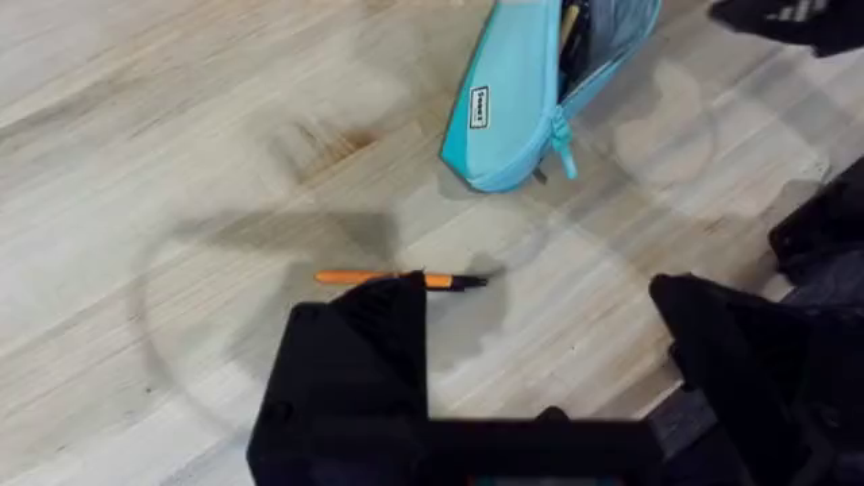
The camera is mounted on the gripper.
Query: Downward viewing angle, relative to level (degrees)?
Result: 74 deg.
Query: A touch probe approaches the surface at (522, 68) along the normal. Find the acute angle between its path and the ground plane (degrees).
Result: 29 deg.
